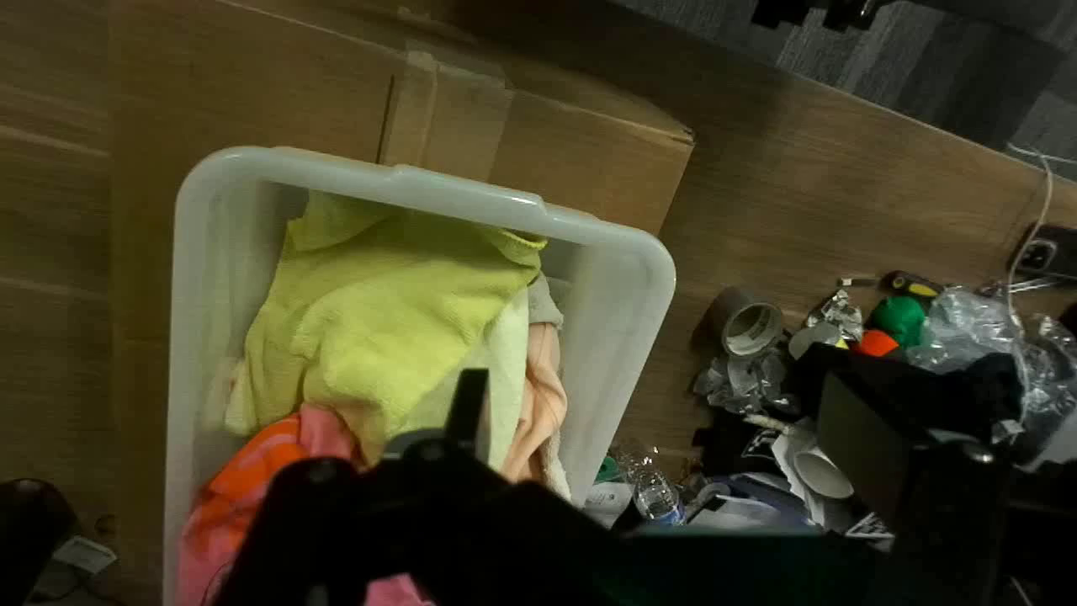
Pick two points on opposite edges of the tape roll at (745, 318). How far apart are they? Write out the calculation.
Physical size ≈ 10.1 cm
Opposite edges: (711, 308), (774, 341)
Size in the image = √((774 − 711)² + (341 − 308)²) = 71 px
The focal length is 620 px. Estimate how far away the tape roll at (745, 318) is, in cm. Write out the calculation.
Depth = focal length × physical size / size in the image = 620 × 10.1 / 71 = 88.2 cm
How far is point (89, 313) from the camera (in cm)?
69.2
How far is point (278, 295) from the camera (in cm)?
40.9
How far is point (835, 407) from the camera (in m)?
0.15
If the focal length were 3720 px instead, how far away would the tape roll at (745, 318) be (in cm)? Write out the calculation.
Depth = focal length × physical size / size in the image = 3720 × 10.1 / 71 = 529.2 cm
